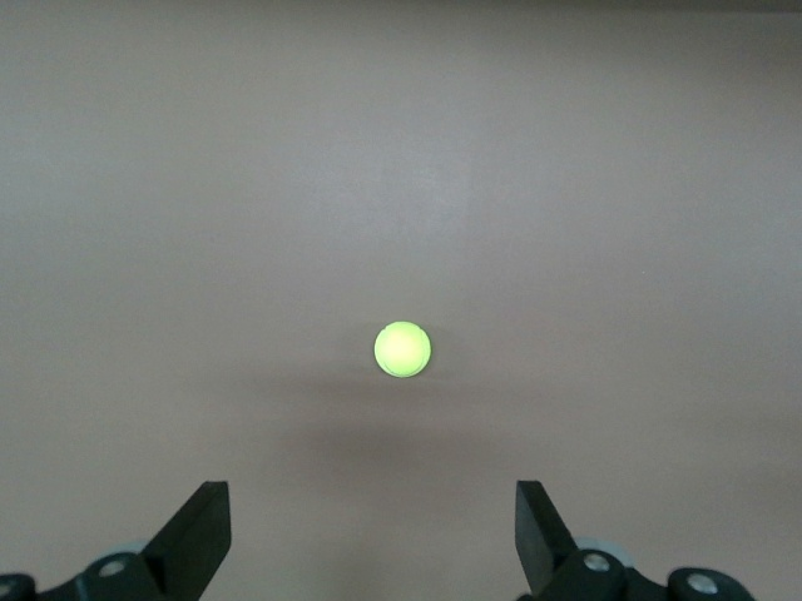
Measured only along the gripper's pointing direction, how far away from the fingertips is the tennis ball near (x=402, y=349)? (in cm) 39.3
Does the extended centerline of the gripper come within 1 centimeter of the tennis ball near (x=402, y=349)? No
